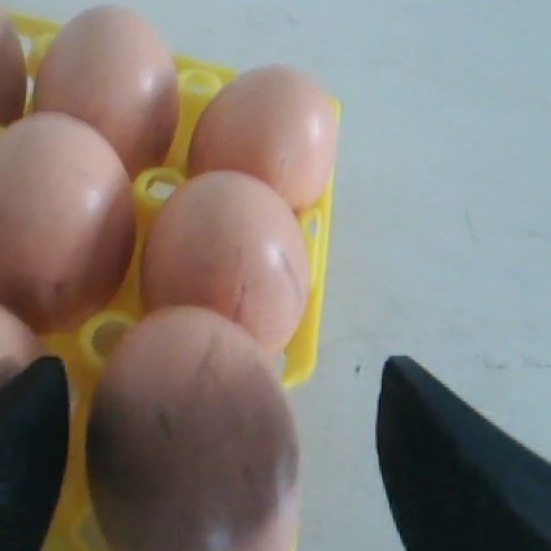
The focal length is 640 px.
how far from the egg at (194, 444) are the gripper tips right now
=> 1.5 cm
